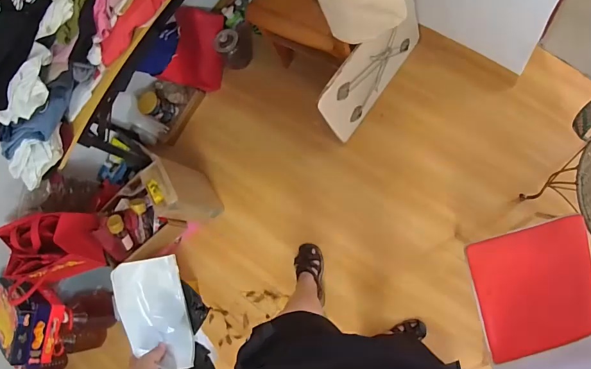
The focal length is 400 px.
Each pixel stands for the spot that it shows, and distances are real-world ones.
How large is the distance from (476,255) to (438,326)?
52.5 centimetres

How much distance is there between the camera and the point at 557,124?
1304 mm

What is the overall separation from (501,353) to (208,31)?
1.751 meters

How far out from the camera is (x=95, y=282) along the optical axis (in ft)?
5.104

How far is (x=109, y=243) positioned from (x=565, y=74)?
2.001 metres

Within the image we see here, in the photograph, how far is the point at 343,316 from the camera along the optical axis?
1.431m

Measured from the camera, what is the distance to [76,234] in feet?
4.449

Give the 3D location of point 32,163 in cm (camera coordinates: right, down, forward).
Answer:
(-82.1, -7.6, 103.3)

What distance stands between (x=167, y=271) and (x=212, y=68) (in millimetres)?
1302

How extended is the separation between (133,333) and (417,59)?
143.6cm

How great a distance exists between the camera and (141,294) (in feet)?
2.208

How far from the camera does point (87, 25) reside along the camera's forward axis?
3.366 ft

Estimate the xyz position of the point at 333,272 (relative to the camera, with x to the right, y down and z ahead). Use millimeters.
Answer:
(143, 341, 1509)

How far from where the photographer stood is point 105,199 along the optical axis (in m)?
1.685

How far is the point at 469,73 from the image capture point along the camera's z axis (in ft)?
4.743

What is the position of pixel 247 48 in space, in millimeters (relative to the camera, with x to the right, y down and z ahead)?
(-243, -653, 1825)

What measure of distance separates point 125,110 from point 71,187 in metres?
0.423

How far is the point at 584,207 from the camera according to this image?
3.050ft
